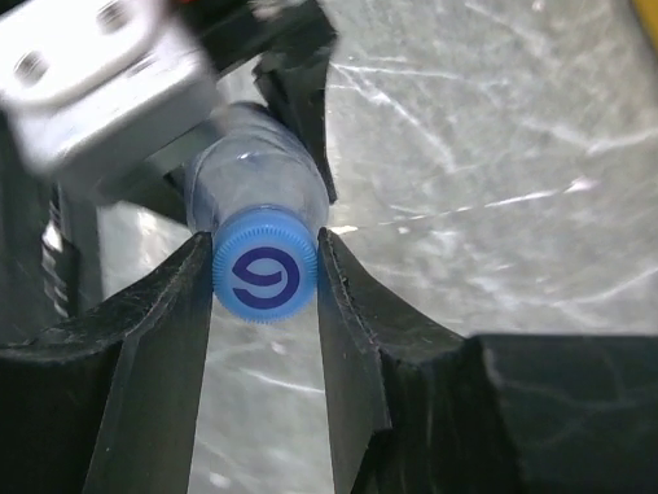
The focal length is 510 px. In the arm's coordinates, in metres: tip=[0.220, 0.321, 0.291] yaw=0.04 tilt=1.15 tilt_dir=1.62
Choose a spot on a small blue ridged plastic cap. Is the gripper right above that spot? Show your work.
Small blue ridged plastic cap: at (264, 270)
Spot straight below the gripper: (263, 243)
Error right in the image: about 0.001 m
Error up in the image: about -0.008 m
Image right, in the arm's axes = (cos(yaw), sin(yaw)) = (cos(0.04), sin(0.04)) = (0.999, 0.040)
Image up, in the arm's axes = (-sin(yaw), cos(yaw)) = (-0.040, 0.999)
Move = error right * image right + error up * image up = 0.001 * (0.999, 0.040) + (-0.008) * (-0.040, 0.999) = (0.001, -0.008) m
Target = tip + move = (0.220, 0.321) + (0.001, -0.008) = (0.221, 0.313) m
Distance to move = sqrt(0.001^2 + (-0.008)^2) = 0.008 m
Lined up (within 0.02 m)? 0.008 < 0.02, so yes
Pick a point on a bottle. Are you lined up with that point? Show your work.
Bottle: at (255, 192)
Spot straight below the gripper: (263, 243)
Error right in the image: about -0.003 m
Error up in the image: about 0.016 m
Image right, in the arm's axes = (cos(yaw), sin(yaw)) = (cos(0.04), sin(0.04)) = (0.999, 0.040)
Image up, in the arm's axes = (-sin(yaw), cos(yaw)) = (-0.040, 0.999)
Move = error right * image right + error up * image up = -0.003 * (0.999, 0.040) + 0.016 * (-0.040, 0.999) = (-0.004, 0.016) m
Target = tip + move = (0.220, 0.321) + (-0.004, 0.016) = (0.216, 0.337) m
Distance to move = sqrt((-0.004)^2 + 0.016^2) = 0.016 m
Lined up (within 0.02 m)? 0.016 < 0.02, so yes
